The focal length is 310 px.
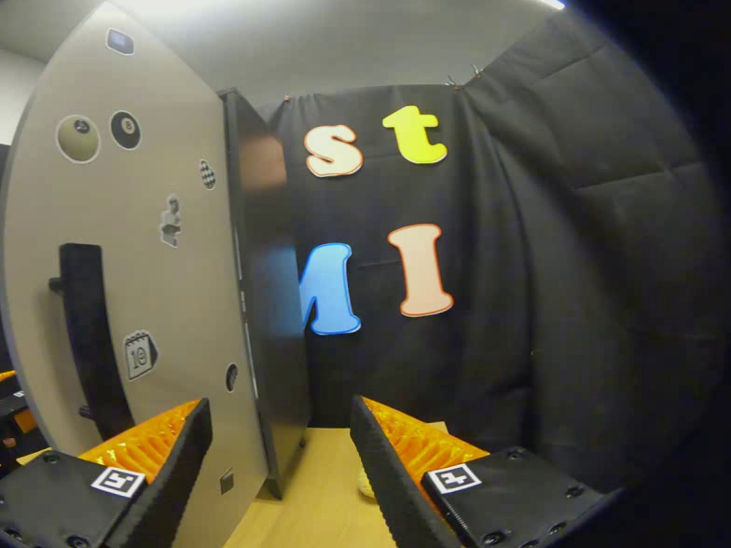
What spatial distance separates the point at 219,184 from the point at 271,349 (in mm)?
304

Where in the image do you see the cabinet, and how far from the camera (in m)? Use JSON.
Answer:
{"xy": [189, 298], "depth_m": 0.265}

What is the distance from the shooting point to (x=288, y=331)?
0.559 metres

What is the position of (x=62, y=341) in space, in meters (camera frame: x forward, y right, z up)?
(0.109, -0.186, -0.051)

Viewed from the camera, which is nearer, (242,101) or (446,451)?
(446,451)

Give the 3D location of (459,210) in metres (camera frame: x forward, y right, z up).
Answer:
(0.818, 0.281, 0.204)

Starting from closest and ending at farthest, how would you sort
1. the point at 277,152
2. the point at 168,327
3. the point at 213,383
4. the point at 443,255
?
the point at 168,327 < the point at 213,383 < the point at 277,152 < the point at 443,255

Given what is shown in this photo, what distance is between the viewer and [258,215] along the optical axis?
0.451 m

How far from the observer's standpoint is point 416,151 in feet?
2.808

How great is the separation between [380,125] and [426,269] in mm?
549

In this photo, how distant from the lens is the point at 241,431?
33.3 centimetres

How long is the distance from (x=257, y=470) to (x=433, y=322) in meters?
0.581

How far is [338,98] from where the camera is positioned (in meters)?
0.893

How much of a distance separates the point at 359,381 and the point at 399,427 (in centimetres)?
69.5

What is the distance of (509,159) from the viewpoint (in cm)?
77.1

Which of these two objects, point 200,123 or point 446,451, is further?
point 200,123

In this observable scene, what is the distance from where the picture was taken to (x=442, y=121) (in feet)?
2.846

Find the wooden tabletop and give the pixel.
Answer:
[324, 534]

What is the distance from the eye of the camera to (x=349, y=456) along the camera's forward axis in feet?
1.873
